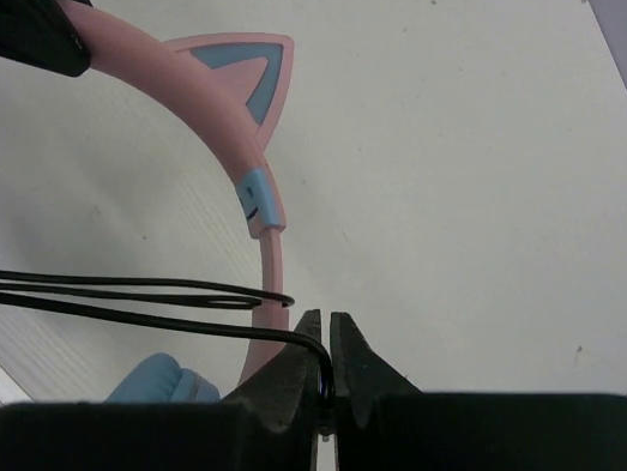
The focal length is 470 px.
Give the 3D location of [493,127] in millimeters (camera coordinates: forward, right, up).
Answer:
(498, 192, 115)

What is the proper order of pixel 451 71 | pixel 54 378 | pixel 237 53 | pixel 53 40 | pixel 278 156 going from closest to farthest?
1. pixel 53 40
2. pixel 237 53
3. pixel 54 378
4. pixel 278 156
5. pixel 451 71

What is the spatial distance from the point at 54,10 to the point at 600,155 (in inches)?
23.45

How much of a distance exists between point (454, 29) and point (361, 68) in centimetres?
12.1

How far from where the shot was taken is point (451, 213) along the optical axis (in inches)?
18.84

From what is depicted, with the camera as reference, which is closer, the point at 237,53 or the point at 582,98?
the point at 237,53

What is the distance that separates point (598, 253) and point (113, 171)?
0.54 m

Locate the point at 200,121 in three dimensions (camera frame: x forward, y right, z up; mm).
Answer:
(174, -41, 42)

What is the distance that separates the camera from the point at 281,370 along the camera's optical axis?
94 mm

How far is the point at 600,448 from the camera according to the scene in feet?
0.10

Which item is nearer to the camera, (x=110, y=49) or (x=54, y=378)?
(x=110, y=49)

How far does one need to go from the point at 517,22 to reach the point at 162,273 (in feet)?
1.48

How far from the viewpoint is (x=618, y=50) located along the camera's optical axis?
1.841 ft

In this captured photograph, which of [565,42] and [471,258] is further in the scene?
[565,42]

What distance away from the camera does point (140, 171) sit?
1.213ft

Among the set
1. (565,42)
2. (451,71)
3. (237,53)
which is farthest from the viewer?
(565,42)

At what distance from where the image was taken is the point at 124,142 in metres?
0.36

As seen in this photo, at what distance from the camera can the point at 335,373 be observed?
0.316 feet

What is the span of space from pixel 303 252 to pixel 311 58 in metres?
0.17

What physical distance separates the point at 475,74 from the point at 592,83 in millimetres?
179

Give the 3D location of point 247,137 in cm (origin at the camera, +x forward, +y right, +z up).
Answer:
(17.7, -2.4, 3.6)

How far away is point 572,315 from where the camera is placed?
54.5 cm

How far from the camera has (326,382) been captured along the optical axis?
10.2 cm
